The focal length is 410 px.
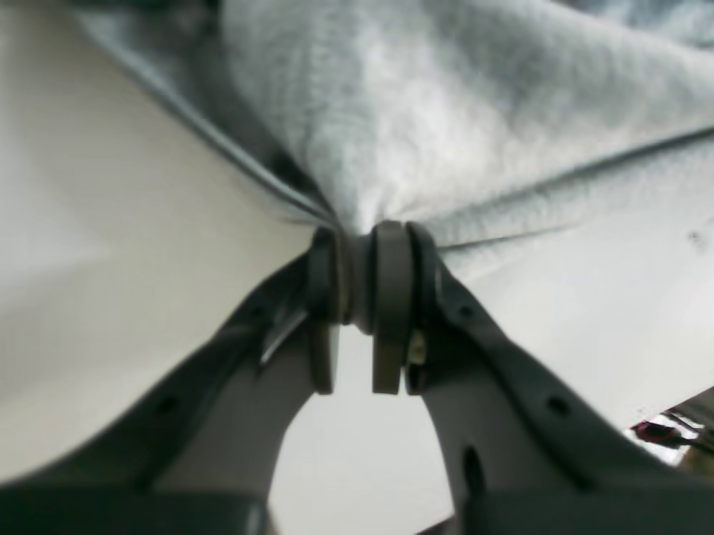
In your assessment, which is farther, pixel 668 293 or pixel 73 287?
pixel 668 293

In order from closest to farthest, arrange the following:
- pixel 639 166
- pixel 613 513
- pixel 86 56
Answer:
pixel 613 513, pixel 86 56, pixel 639 166

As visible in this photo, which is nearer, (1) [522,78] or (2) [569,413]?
(2) [569,413]

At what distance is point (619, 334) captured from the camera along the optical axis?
18.8 cm

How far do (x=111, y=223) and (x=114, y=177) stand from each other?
0.013m

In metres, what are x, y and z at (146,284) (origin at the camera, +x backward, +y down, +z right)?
(-0.123, 0.005, -0.063)

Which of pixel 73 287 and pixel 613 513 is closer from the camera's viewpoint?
pixel 613 513

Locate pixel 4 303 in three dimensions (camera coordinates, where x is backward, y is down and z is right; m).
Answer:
(-0.116, 0.010, -0.100)

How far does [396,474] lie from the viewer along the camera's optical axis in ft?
0.561

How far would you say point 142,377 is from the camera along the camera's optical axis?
13.1 cm

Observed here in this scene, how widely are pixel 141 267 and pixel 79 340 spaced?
30 mm

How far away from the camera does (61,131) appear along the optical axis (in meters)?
0.108

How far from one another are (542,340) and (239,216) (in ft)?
0.449

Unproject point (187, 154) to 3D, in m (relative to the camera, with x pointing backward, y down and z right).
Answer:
(-0.113, -0.031, -0.047)

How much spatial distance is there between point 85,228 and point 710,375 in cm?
30.5

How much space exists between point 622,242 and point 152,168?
18.3 cm

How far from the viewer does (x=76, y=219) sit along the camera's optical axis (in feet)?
0.374

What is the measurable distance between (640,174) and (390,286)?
0.122 meters

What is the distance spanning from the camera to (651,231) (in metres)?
0.176

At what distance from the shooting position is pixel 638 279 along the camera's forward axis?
7.16 inches

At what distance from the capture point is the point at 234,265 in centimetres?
12.8

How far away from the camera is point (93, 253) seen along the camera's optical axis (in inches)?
4.63

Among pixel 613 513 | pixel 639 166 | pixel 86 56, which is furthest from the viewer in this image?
pixel 639 166
